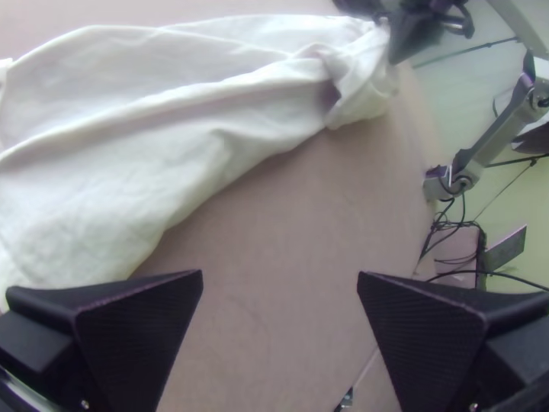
Input: If you stretched a string from point (x=209, y=127) straight to point (x=227, y=58), how long would it be? (in m) Just the number.
Output: 0.082
Input: Camera distance of point (x=327, y=208)? (in m) Just the number.
Output: 0.315
Input: If you stretched a string from point (x=100, y=257) straight to point (x=382, y=154), how long would it be? (in m) Just the number.
Output: 0.430
Input: Need depth of point (x=100, y=257) from the camera. (in m) Just the number.
Output: 0.134
Input: Compute the depth of point (x=78, y=96) in camera coordinates. (in m) Just the number.
Output: 0.140
Input: Quick one: depth of point (x=382, y=154)? (in m) Just the number.
Output: 0.423
Input: In terms of depth, which comes first from the camera: point (x=209, y=127) or point (x=227, y=58)?
Output: point (x=209, y=127)
